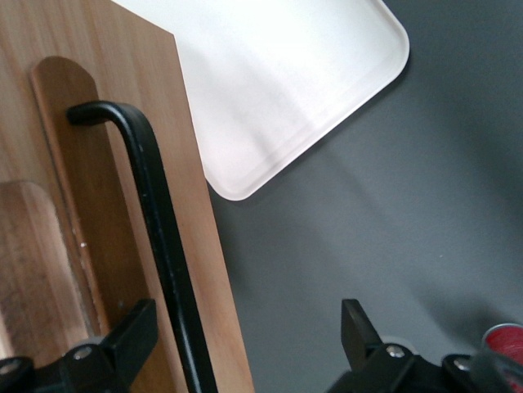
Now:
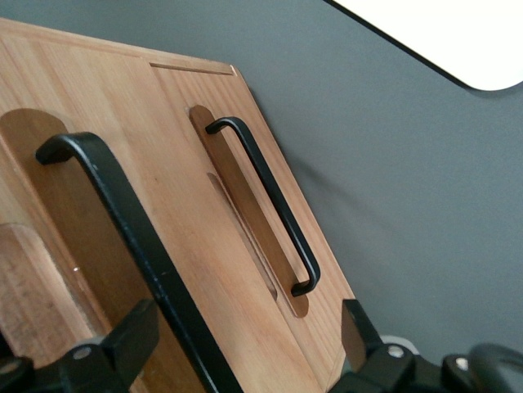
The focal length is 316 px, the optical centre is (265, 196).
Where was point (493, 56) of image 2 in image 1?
[235, 175]
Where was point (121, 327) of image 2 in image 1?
on the gripper
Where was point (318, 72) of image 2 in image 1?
hidden
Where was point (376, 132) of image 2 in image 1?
hidden
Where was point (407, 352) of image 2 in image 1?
on the gripper
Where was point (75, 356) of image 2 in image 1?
on the gripper
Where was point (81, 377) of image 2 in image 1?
on the gripper
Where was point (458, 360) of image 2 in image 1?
on the gripper
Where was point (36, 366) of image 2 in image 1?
on the gripper
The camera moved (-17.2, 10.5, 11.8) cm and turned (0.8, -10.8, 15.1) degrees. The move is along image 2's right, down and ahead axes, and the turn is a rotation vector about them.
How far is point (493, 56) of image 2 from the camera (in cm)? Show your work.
Match in image 1: (235, 175)
Lens distortion: small
With the camera's turn undone = (235, 175) rotated by (-0.8, 10.8, -15.1) degrees = (290, 180)
Disparity in x = 290 - 493 = -203 px
Pixels from centre = 290 - 265 = 25 px
Depth = (focal length * move right - pixels from centre * move ahead) / disparity = (316 * (-17.2) - 25 * 11.8) / (-203) = (-5435.2 - 295) / (-203) = -5730.2 / (-203) = 28.2 cm
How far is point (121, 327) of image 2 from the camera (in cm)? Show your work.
Match in image 1: it moves with the camera, so can't triangulate
Estimated depth ~ 11.6 cm
